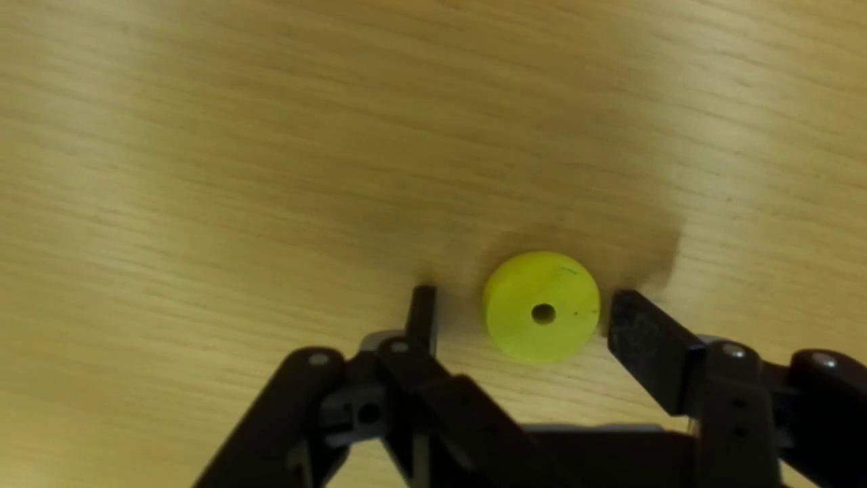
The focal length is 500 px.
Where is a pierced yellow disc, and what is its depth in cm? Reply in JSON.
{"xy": [525, 305], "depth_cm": 15.4}
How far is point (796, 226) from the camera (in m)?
0.152
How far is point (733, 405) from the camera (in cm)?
9.3
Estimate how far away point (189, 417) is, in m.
0.188
